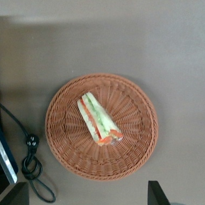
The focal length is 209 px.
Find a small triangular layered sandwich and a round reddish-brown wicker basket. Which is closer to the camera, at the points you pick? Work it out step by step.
Small triangular layered sandwich: pixel (99, 118), depth ~ 49.3 cm
Round reddish-brown wicker basket: pixel (71, 153), depth ~ 58.7 cm
Compare the depths: 49.3 < 58.7
Answer: small triangular layered sandwich
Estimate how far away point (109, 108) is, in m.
0.570
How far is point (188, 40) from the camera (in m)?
0.544
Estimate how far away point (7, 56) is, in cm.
56.6
